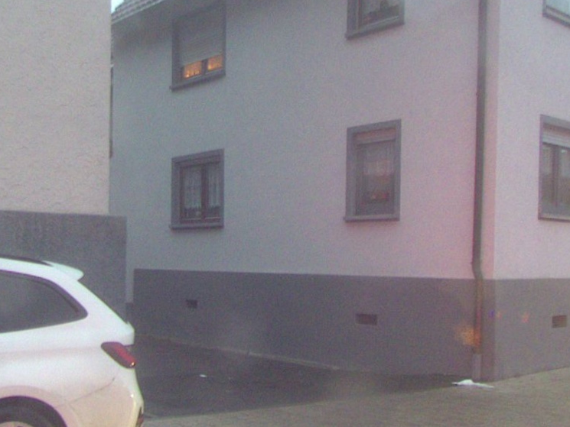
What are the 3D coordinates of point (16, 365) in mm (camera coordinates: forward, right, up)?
(3795, -1406, -769)

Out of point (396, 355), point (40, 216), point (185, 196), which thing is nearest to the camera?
point (40, 216)

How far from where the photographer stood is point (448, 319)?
11.0 meters

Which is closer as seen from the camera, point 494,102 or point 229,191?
point 494,102

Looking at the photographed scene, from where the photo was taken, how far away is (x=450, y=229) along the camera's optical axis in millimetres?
11183

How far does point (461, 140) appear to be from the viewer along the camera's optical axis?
36.4 feet

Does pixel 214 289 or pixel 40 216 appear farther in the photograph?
pixel 214 289

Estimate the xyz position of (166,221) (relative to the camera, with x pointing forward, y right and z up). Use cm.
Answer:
(1576, -247, -16)

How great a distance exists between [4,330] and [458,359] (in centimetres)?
806

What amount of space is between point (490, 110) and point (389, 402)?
438 centimetres

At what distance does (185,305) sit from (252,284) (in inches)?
78.1

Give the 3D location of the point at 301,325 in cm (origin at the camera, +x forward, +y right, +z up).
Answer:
(1283, 26, -181)

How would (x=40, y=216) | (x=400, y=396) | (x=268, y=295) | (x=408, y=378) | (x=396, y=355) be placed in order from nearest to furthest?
(x=40, y=216) → (x=400, y=396) → (x=408, y=378) → (x=396, y=355) → (x=268, y=295)

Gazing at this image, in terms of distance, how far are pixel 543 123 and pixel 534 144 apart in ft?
1.35

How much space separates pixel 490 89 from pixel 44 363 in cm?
827

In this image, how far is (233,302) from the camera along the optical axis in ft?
46.0

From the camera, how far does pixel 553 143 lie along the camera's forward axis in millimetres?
12357

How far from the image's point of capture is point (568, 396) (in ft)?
30.3

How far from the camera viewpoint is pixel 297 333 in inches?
508

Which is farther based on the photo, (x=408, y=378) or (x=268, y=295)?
(x=268, y=295)

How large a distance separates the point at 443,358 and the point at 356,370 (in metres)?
1.22

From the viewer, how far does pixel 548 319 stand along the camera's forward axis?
1145 centimetres

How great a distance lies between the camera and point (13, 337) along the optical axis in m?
3.87
